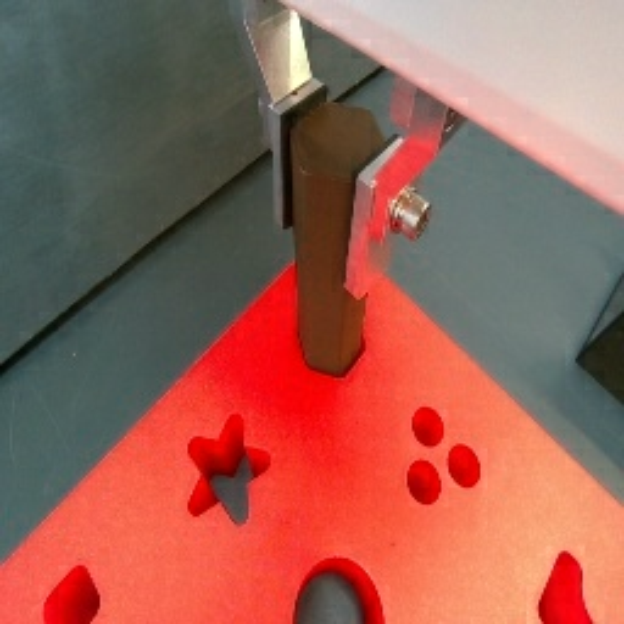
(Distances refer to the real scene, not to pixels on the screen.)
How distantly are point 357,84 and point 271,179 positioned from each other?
0.418 ft

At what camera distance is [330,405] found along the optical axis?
0.185 meters

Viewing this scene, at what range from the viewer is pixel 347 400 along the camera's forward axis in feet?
0.609

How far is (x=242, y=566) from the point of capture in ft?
0.511

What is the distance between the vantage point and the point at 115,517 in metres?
0.163

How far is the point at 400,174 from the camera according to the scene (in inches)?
4.26

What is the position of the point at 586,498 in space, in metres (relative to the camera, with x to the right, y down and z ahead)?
(0.125, 0.061, 0.167)

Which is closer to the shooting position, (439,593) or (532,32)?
(532,32)

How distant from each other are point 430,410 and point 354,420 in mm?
37

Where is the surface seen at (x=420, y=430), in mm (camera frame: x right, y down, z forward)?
(58, 43, 191)

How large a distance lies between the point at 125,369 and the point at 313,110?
0.601 feet

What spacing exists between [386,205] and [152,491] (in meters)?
0.135

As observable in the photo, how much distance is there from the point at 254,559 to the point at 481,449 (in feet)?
0.355

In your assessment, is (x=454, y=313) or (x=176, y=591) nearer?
(x=176, y=591)

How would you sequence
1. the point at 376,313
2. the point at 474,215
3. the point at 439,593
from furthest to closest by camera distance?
the point at 474,215 > the point at 376,313 > the point at 439,593

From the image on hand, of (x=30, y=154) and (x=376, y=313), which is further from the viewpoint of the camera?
(x=30, y=154)

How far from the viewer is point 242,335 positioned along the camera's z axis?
0.659 ft

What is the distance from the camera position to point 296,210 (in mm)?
137

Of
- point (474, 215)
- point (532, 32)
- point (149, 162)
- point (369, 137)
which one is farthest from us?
point (474, 215)

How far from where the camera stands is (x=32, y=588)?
15.2cm

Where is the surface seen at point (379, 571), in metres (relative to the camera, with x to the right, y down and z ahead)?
(0.030, 0.079, 0.155)

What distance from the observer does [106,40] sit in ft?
0.825

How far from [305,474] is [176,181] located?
0.647 feet
